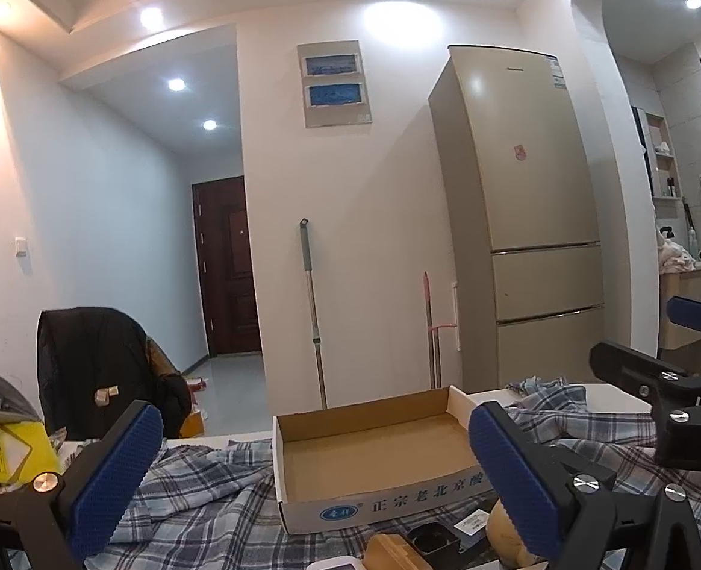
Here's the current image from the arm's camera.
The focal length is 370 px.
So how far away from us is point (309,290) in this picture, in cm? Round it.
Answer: Approx. 168 cm
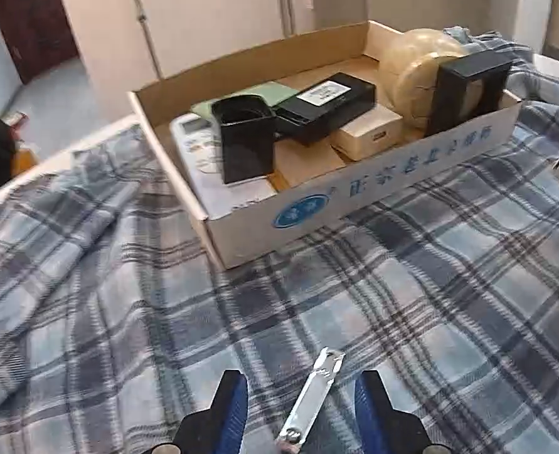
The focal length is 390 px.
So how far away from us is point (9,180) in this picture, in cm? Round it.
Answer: Approx. 109 cm
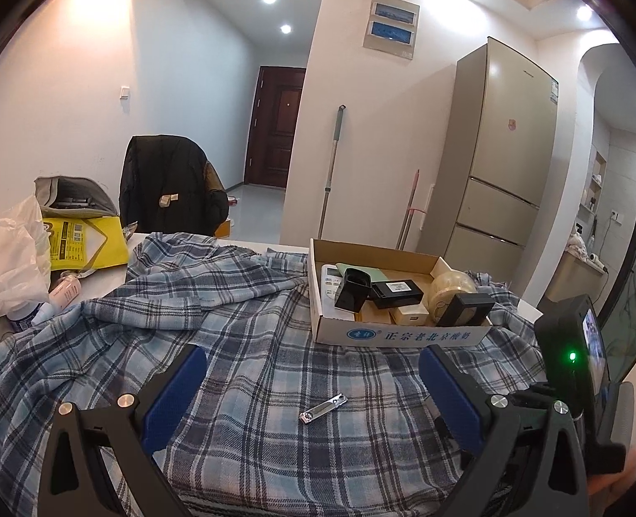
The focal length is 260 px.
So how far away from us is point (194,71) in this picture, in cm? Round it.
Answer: Approx. 183 cm
